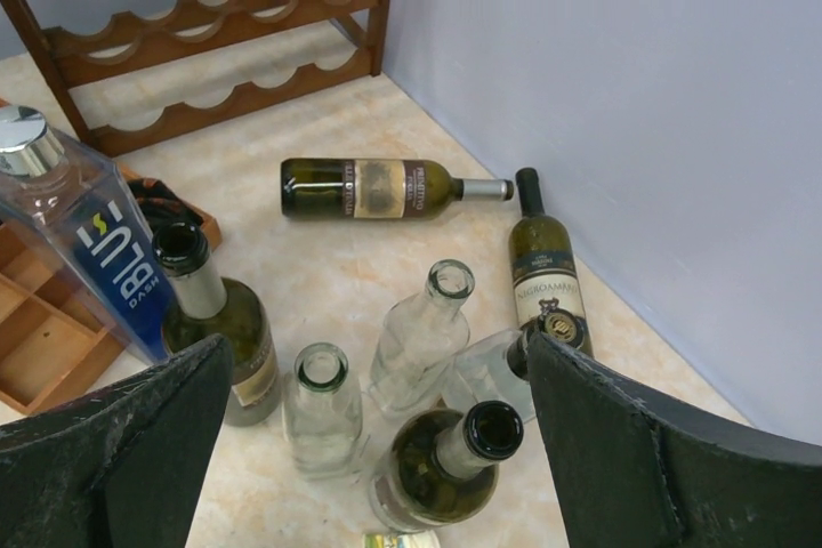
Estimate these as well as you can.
The horizontal direction the wine bottle seen at (333, 187) must move in the image to reach the blue bottle seen at (55, 191) is left.
Compared with the blue bottle seen at (55, 191), the wine bottle seen at (333, 187) is, in distance from the camera, farther.
